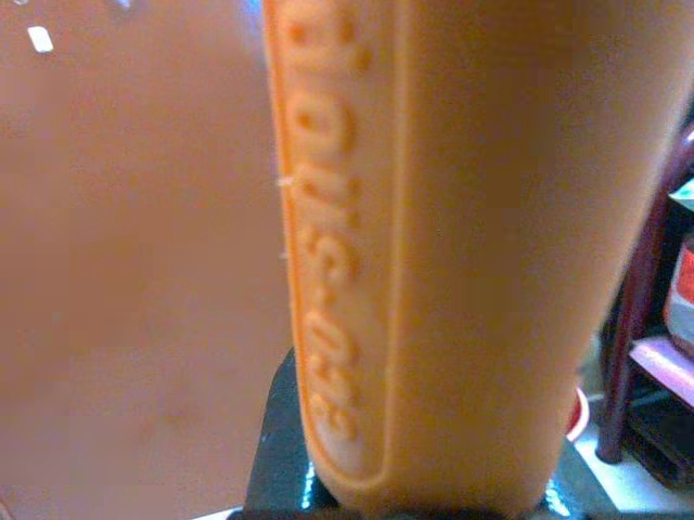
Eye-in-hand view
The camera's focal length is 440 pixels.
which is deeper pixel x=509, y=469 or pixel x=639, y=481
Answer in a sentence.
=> Between pixel x=509, y=469 and pixel x=639, y=481, the one lying at greater depth is pixel x=639, y=481.
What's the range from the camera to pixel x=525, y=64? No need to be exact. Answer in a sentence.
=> From the lens, pixel x=525, y=64 is about 0.04 m away.
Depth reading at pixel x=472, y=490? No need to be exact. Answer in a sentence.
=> Looking through the camera, pixel x=472, y=490 is about 0.06 m away.
